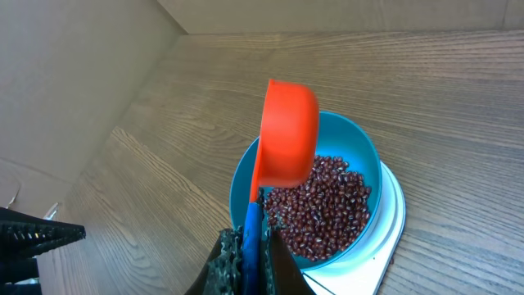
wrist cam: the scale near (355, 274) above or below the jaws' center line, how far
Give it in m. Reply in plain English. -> Approximately 0.163 m down.
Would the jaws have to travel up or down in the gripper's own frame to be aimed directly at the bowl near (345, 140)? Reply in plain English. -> The gripper should go down.
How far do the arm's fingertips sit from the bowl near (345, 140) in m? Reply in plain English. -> Around 0.235 m, I'd say.
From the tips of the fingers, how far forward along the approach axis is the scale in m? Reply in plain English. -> Estimated 0.122 m.
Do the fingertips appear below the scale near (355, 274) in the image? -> No.
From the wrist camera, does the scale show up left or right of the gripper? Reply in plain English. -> My answer: right.
